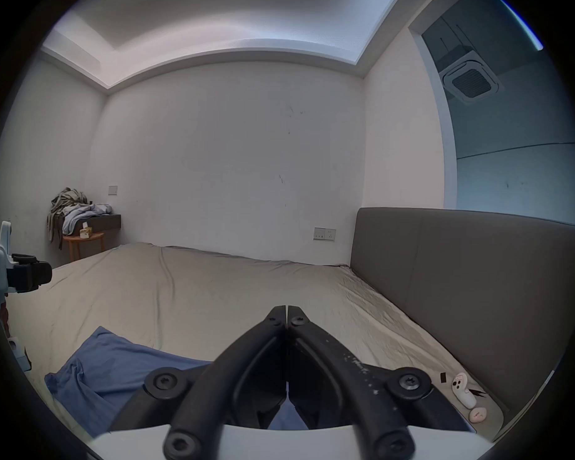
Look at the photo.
How far away does the point at x=408, y=115 sit from the point where this was shot?
A: 104.3 cm
B: 74.0 cm
C: 147.0 cm
Answer: B
What's the distance between the point at x=318, y=154 and the point at x=342, y=203?
A: 73.9 cm
B: 124.3 cm
C: 43.9 cm
D: 209.1 cm
Answer: C
Estimate the distance that separates the point at x=237, y=324 and the point at x=408, y=115.
A: 137.3 cm
B: 289.5 cm
C: 65.1 cm
D: 610.4 cm
Answer: A
If you measured straight from the point at x=430, y=168 to the point at x=401, y=93 with a ruler, what would you get?
A: 277.9 cm
B: 129.7 cm
C: 60.5 cm
Answer: C
Compare the depth of the point at x=401, y=93 and the point at x=318, y=154; which is closer to the camera?
A: the point at x=401, y=93
B: the point at x=318, y=154
Answer: A
